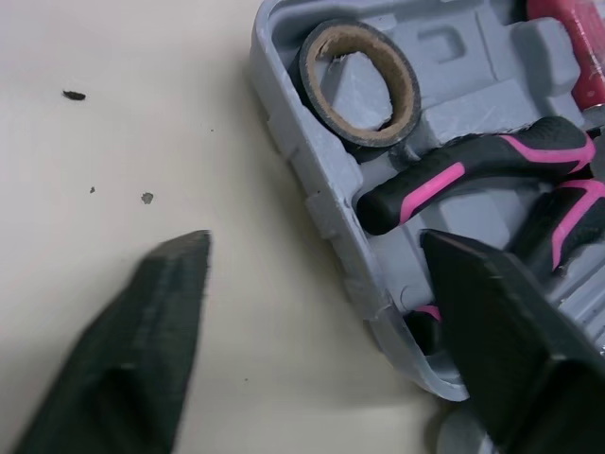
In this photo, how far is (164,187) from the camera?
10.0 cm

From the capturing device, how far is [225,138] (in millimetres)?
107

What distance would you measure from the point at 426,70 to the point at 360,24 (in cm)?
3.2

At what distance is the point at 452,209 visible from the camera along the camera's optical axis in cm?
12.6

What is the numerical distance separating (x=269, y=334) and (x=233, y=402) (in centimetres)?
1.9

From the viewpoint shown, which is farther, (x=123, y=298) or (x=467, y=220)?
(x=467, y=220)

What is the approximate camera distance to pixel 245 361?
0.319 feet

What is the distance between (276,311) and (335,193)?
36 millimetres

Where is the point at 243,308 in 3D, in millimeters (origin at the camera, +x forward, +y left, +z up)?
(99, 16, -22)

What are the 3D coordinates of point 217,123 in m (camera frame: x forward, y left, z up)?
(0.107, 0.025, 0.030)

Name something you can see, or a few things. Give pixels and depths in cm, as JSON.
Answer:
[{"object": "open case", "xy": [304, 179], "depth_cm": 10.4}, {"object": "tape roll", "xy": [317, 108], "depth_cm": 10.1}, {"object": "pliers", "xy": [444, 181], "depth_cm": 11.1}]

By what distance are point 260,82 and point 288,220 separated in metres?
0.040

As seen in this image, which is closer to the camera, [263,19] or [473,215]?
[263,19]

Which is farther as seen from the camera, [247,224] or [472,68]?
[472,68]

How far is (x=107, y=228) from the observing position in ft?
0.311

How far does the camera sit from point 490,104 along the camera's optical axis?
0.133 metres

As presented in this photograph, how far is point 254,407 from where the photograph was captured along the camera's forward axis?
9.6cm

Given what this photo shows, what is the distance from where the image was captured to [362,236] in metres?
0.098
